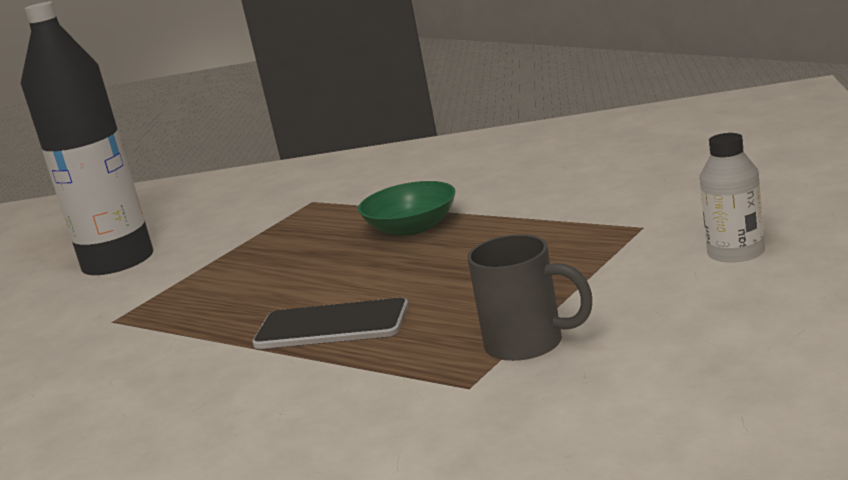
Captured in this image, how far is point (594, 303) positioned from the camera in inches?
41.25

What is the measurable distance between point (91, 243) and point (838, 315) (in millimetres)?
826

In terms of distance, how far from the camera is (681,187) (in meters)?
1.27

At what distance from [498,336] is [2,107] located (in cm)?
553.1

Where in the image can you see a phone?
(332, 323)

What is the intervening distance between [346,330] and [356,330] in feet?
0.03

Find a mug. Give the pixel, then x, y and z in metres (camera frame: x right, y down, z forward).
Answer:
(521,296), at (0.080, 0.047, 0.952)

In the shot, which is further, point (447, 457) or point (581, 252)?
point (581, 252)

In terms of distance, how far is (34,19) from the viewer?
4.161 ft

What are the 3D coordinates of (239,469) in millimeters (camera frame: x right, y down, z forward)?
(-144, 178, 898)

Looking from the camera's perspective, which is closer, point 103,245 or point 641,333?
point 641,333

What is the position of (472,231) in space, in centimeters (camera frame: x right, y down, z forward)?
(5.3, -0.9, 126.1)

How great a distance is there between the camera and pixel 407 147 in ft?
5.22

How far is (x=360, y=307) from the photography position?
3.650ft

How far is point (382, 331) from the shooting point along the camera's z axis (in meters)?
1.06

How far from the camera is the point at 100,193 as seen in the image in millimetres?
1318

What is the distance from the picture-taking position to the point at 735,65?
4.20 m

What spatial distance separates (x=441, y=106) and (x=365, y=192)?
3014mm

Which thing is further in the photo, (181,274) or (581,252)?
(181,274)
